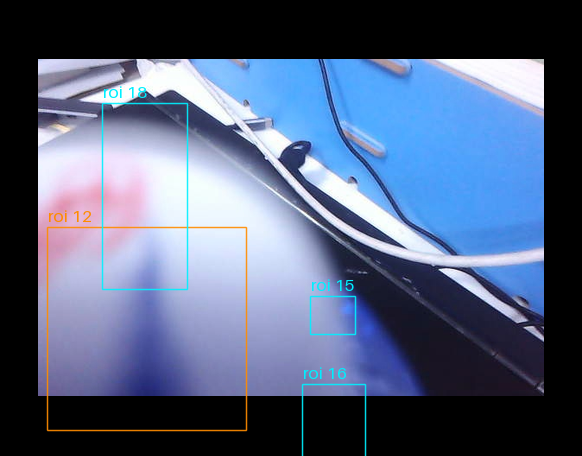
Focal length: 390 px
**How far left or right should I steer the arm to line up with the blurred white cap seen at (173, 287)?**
5.4 centimeters to the left

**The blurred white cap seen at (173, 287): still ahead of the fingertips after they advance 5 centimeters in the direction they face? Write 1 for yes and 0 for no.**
1

